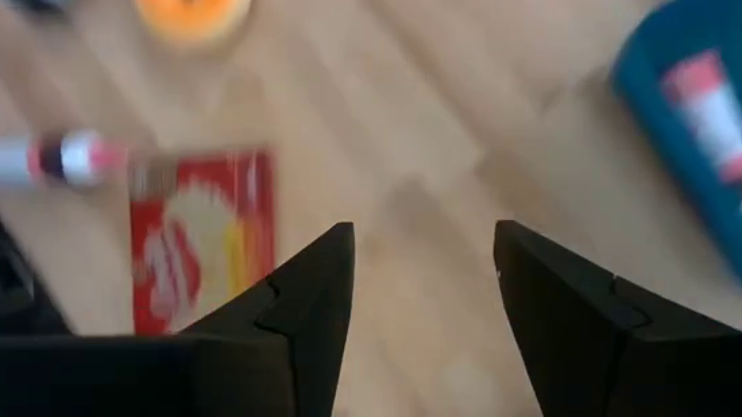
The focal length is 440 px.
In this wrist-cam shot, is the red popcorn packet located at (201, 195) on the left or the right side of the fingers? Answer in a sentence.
Pretty sure it's left.
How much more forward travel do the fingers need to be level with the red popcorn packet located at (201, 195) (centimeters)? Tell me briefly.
About 17.1 centimetres along the axis.
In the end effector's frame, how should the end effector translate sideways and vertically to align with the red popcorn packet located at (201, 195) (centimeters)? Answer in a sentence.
You'd move 13.9 centimetres left and 6.1 centimetres down.
